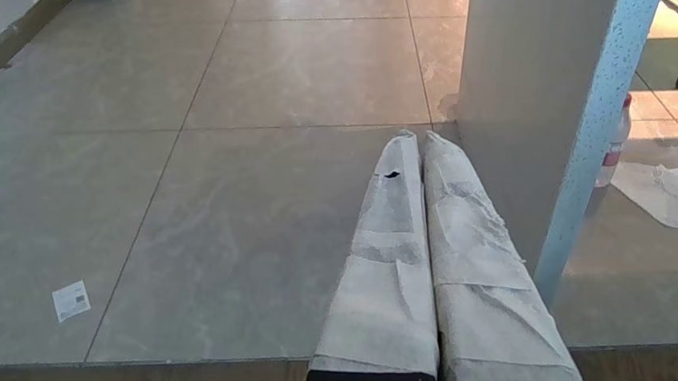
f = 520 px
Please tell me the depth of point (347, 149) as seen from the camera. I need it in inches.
Around 48.3 in
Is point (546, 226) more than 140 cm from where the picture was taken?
No
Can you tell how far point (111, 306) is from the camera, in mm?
Around 926 mm
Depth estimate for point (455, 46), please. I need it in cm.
Around 158.8 cm
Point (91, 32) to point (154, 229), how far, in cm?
Around 101.3 cm
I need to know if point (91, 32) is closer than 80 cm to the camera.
No
